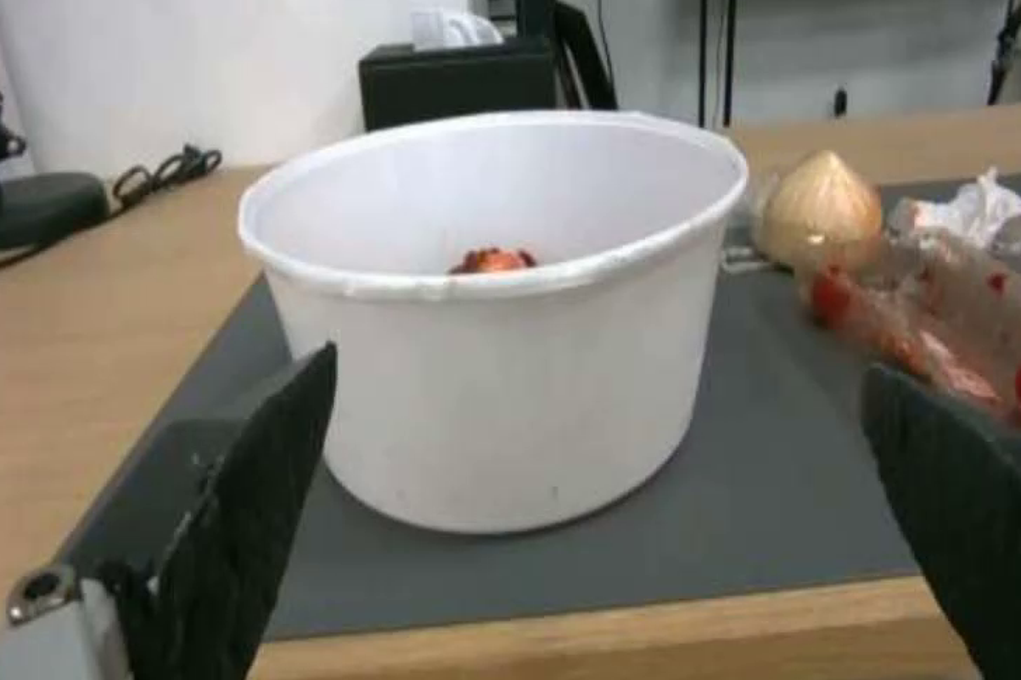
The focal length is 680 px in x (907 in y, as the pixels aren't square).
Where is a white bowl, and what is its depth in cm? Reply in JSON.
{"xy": [509, 401], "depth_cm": 25.7}
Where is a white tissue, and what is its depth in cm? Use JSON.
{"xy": [986, 215], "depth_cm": 44.9}
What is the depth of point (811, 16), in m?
2.832
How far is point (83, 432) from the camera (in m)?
0.381
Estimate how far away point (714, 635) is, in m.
0.248
